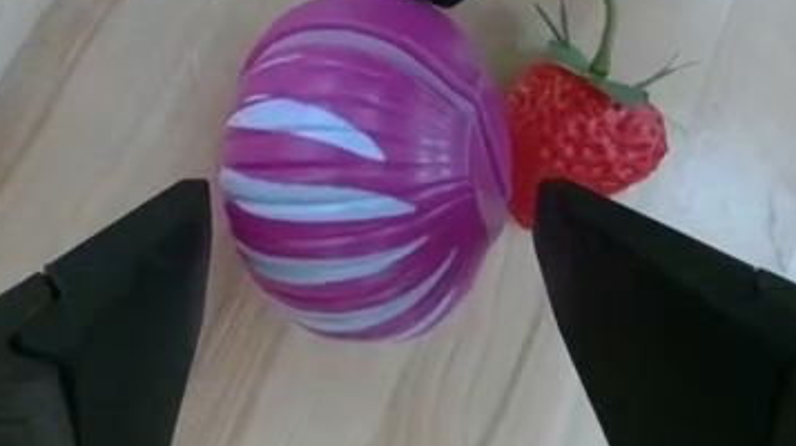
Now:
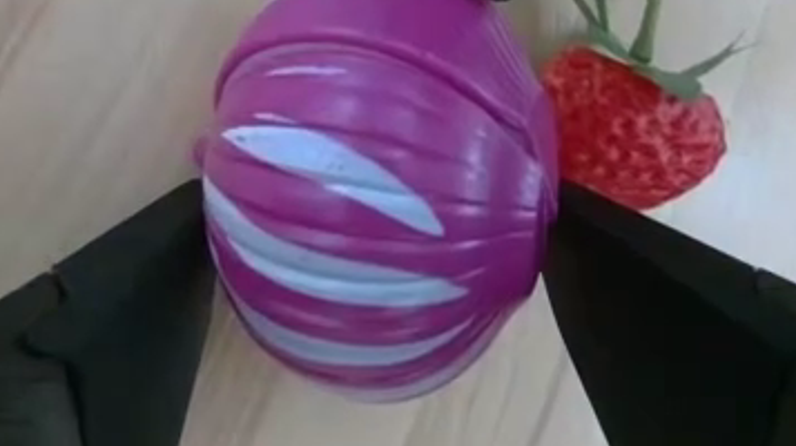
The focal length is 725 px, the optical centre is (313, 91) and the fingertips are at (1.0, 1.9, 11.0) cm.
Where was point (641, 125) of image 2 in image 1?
[591, 127]
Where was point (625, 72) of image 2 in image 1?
[580, 82]
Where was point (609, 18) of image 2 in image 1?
[571, 39]
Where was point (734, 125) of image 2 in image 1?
[690, 135]
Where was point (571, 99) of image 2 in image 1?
[536, 104]
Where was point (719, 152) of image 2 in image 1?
[660, 152]
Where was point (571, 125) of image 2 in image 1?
[536, 127]
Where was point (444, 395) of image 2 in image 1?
[428, 343]
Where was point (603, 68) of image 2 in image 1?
[562, 78]
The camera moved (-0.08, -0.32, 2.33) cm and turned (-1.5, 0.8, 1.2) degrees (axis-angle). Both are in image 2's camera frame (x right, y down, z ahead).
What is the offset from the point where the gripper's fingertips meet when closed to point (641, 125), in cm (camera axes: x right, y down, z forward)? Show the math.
Match in image 1: (591, 127)
Lens distortion: small
Without the rotation = (591, 127) rotated by (1.5, -0.8, -1.2) degrees = (580, 102)
Parallax in x = 580 − 641 = -61 px
Pixels from centre = 580 − 313 = 267 px
Depth = (focal length × move right − pixels from centre × move ahead) ÷ parallax = (725 × (-0.08) − 267 × 2.33) ÷ (-61) = (-58 − 622.11) ÷ (-61) = -680.11 ÷ (-61) = 11.1 cm
Right of the camera = (x − centre x) × depth ÷ focal length = (641 − 313) × 11.1 ÷ 725 = 5.0 cm
Down from the camera = (y − centre y) × depth ÷ focal length = (125 − 91) × 11.1 ÷ 725 = 0.5 cm
Offset = (right, down, depth) − fingertips = (5.0, 0.5, 11.1) − (1.0, 1.9, 11.0) = (4.0, -1.4, 0.1) cm
Would the fingertips close on that exact spot? maybe
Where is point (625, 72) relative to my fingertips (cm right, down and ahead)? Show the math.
Match in image 1: (580, 82)
Lens distortion: small
Without the rotation = (580, 82) rotated by (1.5, -0.8, -1.2) degrees = (568, 58)
Parallax in x = 568 − 625 = -57 px
Pixels from centre = 568 − 313 = 255 px
Depth = (focal length × move right − pixels from centre × move ahead) ÷ parallax = (725 × (-0.08) − 255 × 2.33) ÷ (-57) = (-58 − 594.15) ÷ (-57) = -652.15 ÷ (-57) = 11.4 cm
Right of the camera = (x − centre x) × depth ÷ focal length = (625 − 313) × 11.4 ÷ 725 = 4.9 cm
Down from the camera = (y − centre y) × depth ÷ focal length = (72 − 91) × 11.4 ÷ 725 = -0.3 cm
Offset = (right, down, depth) − fingertips = (4.9, -0.3, 11.4) − (1.0, 1.9, 11.0) = (3.9, -2.2, 0.4) cm
Would the fingertips close on that exact spot? no
